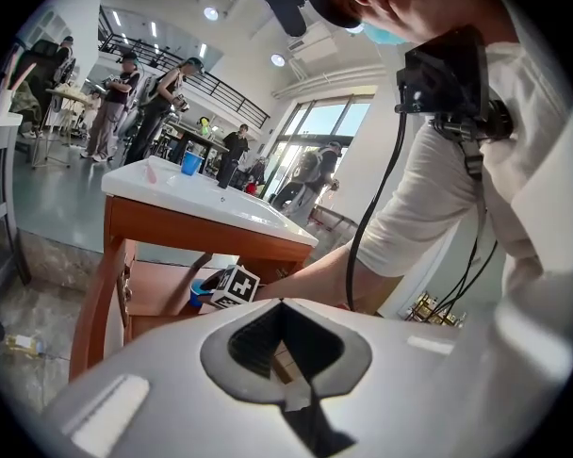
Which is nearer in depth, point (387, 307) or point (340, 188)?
point (387, 307)
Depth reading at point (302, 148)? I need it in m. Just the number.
4.18
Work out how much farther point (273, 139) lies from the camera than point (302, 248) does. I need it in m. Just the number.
4.36
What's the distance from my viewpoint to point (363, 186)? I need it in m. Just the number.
2.42
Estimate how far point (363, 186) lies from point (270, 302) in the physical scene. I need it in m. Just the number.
2.87
